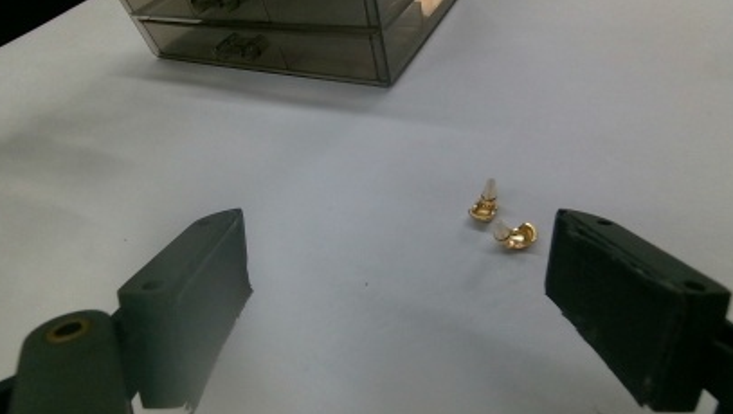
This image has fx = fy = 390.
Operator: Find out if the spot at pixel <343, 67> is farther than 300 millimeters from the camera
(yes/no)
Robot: no
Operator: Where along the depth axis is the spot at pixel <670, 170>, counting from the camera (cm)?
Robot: It's roughly 16.2 centimeters from the lens.
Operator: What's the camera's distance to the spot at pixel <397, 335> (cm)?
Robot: 14.1 centimeters, roughly.
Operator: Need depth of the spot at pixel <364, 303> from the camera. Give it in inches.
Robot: I'd say 6.0 inches.
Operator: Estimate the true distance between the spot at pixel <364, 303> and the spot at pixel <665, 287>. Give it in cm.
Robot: roughly 10.4 centimeters
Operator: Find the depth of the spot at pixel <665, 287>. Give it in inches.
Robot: I'd say 2.5 inches.
